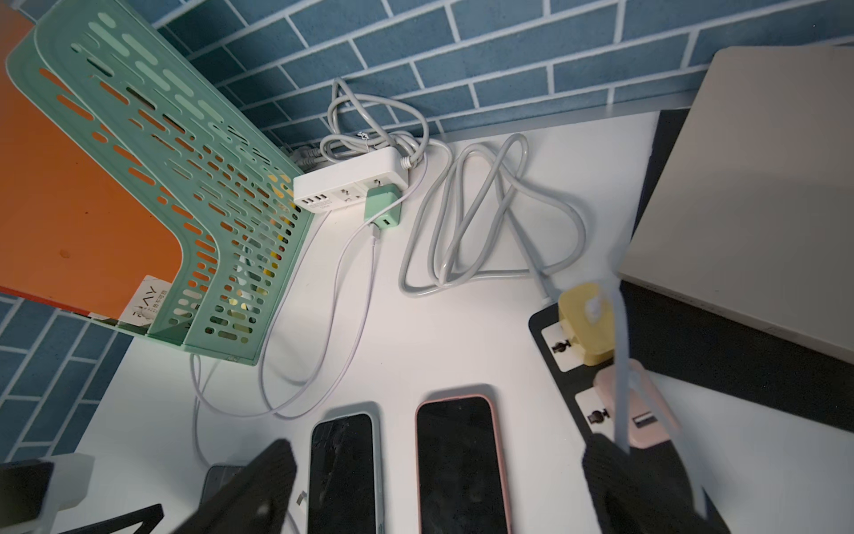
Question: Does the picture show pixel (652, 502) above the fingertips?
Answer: No.

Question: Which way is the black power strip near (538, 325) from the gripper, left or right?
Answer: Right.

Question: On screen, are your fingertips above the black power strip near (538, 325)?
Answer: No.

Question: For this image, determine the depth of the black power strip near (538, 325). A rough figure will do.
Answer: About 246 mm.

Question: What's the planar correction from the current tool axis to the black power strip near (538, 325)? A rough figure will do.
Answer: 86 mm to the right, 56 mm down.

